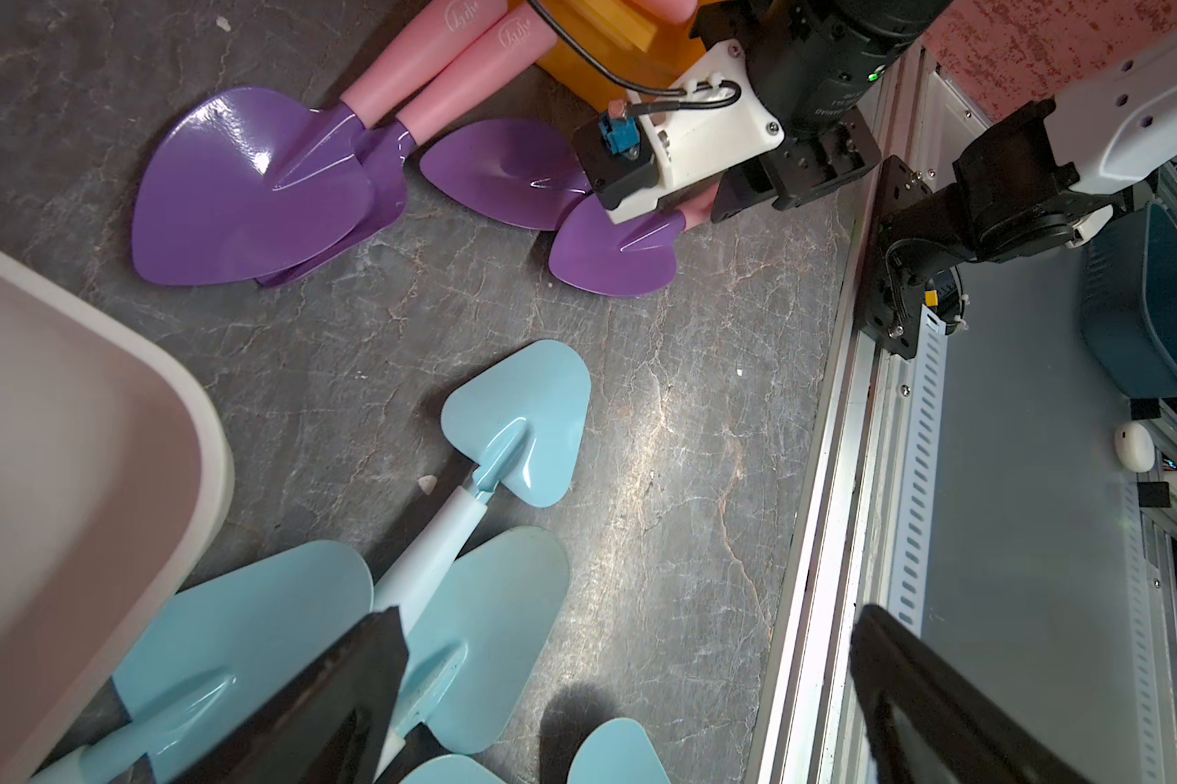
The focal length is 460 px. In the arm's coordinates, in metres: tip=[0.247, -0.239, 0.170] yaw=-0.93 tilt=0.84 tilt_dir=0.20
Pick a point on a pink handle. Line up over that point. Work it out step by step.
Pink handle: pixel (466, 9)
Going straight down, the gripper lands at: (494, 560)
Gap right in the image ≈ -0.038 m
Gap up in the image ≈ 0.257 m
Image right, in the arm's axes = (cos(yaw), sin(yaw)) = (cos(-0.93), sin(-0.93)) = (0.598, -0.802)
Image up, in the arm's axes = (-sin(yaw), cos(yaw)) = (0.802, 0.598)
Move = gap right × image right + gap up × image up = -0.038 × (0.598, -0.802) + 0.257 × (0.802, 0.598) = (0.183, 0.184) m
Goal = tip + move = (0.247, -0.239) + (0.183, 0.184) = (0.430, -0.055) m
Length of the move = √(0.183² + 0.184²) = 0.260 m
Lined up to begin with (within 0.02 m)? 0.260 ≥ 0.02, so no
